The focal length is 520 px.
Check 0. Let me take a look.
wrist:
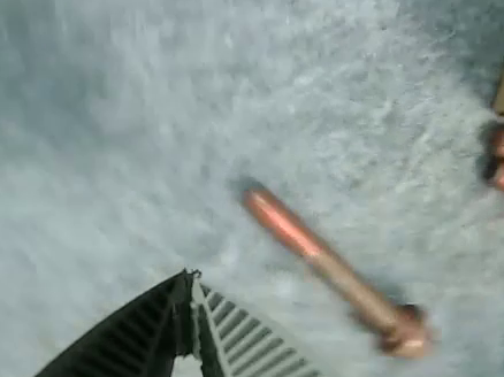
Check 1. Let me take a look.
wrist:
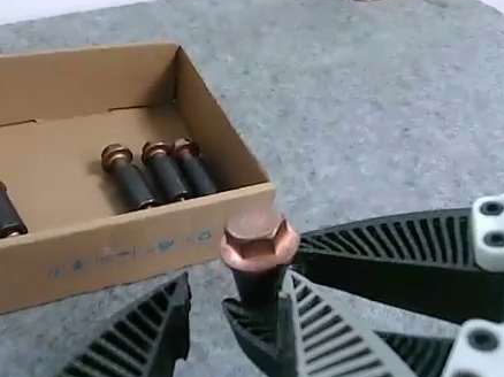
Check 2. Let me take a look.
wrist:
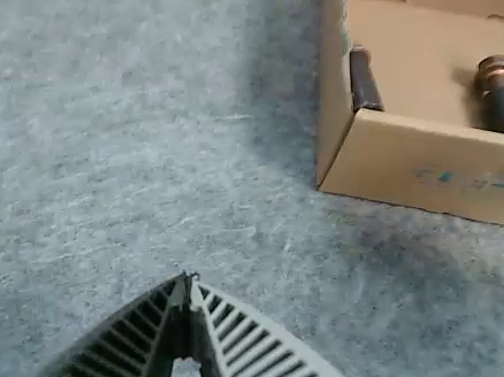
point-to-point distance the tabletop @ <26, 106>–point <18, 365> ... 0.121 metres.
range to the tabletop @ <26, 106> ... 0.238 metres.
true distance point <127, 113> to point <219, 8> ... 0.094 metres.
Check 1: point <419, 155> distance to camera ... 0.397 metres.
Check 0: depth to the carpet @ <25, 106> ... 0.160 metres.
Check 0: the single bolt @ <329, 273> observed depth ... 0.174 metres.
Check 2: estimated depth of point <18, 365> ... 0.173 metres.
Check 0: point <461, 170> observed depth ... 0.172 metres.
